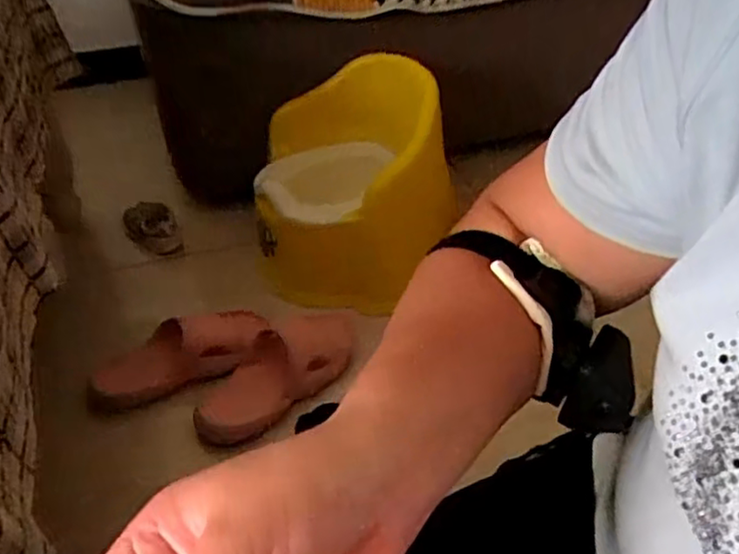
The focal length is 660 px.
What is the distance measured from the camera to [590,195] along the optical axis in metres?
0.293

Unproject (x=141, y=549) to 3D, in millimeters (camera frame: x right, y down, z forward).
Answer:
(-74, 88, 212)

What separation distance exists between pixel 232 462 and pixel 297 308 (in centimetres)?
82.6

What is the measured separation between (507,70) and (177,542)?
1195mm

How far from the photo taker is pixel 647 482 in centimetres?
29.3

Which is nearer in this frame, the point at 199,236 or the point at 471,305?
the point at 471,305

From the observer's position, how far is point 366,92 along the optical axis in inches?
45.81

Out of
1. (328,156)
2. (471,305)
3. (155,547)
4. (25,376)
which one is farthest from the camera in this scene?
(328,156)

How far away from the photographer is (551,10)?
1166 mm

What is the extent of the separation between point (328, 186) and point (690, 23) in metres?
0.939

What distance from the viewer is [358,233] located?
3.376 ft

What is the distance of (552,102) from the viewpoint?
1372mm

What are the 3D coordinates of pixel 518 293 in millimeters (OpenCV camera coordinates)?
(72, 8, 322)

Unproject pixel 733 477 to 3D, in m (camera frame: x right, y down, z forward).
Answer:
(0.114, 0.063, 0.208)

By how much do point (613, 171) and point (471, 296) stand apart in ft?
0.279

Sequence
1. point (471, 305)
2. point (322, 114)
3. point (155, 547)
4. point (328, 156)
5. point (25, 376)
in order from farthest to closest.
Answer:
1. point (322, 114)
2. point (328, 156)
3. point (25, 376)
4. point (471, 305)
5. point (155, 547)

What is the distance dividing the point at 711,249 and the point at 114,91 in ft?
4.290

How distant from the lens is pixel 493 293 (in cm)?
31.8

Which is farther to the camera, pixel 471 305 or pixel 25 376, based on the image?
pixel 25 376

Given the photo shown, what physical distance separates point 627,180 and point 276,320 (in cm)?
79.6

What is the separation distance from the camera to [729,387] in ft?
0.700

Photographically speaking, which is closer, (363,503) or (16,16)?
(363,503)

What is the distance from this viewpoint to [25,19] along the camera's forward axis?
2.801ft
